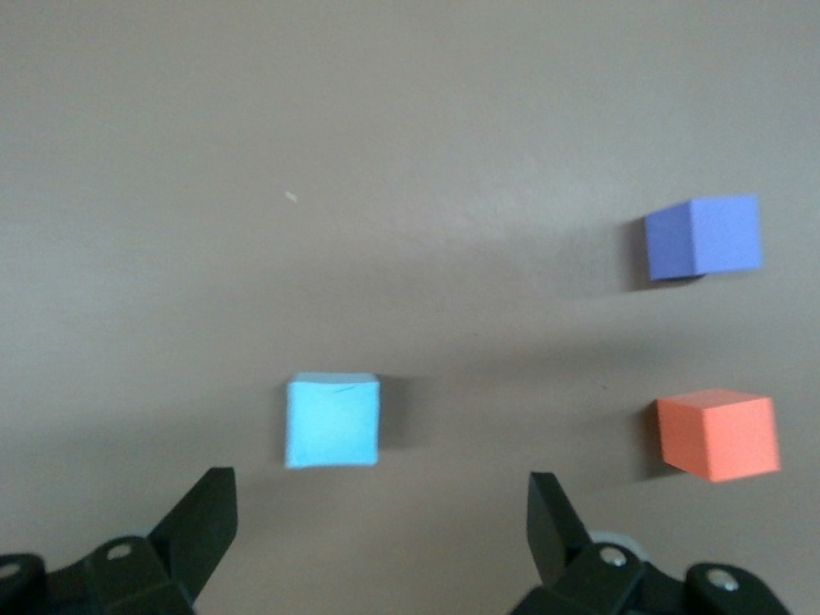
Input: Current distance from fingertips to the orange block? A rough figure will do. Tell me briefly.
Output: Distance from the fingertips to the orange block: 30 cm.
